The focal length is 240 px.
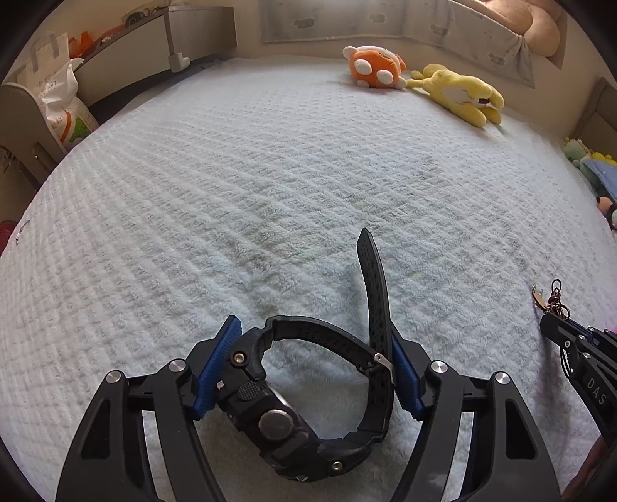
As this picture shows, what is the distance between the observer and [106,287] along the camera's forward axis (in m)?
0.132

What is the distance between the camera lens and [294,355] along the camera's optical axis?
116 millimetres

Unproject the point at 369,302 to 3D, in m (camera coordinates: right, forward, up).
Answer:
(0.031, 0.116, -0.022)

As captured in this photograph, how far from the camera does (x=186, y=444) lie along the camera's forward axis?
41 millimetres

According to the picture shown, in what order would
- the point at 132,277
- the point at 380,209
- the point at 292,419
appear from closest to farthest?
the point at 292,419
the point at 132,277
the point at 380,209

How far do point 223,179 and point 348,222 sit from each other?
0.118 m

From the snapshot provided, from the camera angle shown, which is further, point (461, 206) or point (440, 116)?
point (440, 116)

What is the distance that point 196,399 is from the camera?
61mm

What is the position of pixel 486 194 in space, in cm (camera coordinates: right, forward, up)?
(19.8, 20.2, 7.2)

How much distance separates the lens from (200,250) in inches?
6.00

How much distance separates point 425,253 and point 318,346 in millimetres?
99

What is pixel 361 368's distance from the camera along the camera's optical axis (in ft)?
0.298

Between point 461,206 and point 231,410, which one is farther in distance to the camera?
point 461,206

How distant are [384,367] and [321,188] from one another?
146 millimetres

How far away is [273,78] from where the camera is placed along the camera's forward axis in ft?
1.355

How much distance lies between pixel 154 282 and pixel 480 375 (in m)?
0.221

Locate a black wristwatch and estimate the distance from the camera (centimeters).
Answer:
(309,406), 10.2 centimeters

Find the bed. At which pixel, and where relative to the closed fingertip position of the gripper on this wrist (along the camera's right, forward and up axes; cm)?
[270,162], offset (-3.6, 7.6, 12.4)

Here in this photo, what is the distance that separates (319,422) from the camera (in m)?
0.097
